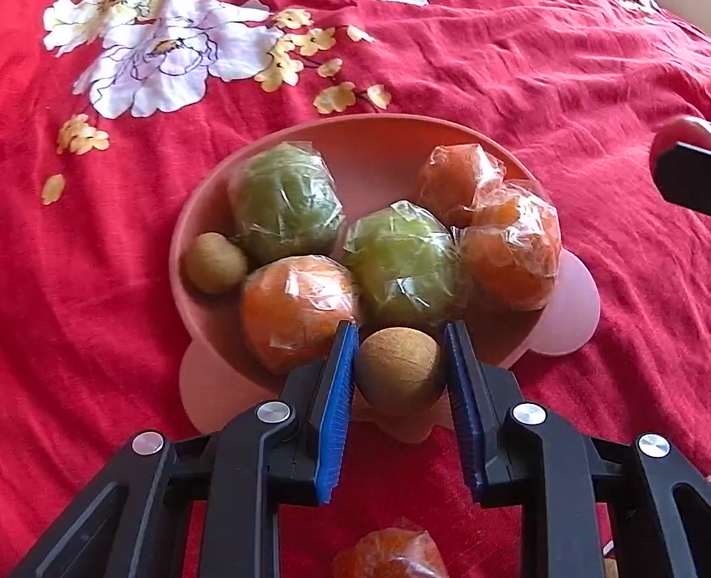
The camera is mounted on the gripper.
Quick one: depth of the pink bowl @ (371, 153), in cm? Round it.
around 19 centimeters
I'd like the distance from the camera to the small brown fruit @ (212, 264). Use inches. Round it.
around 6 inches
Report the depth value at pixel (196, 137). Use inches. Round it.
around 8 inches
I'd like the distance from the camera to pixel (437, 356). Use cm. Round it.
around 11 centimeters
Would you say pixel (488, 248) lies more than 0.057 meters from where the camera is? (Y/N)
Y
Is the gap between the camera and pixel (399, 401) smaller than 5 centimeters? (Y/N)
N
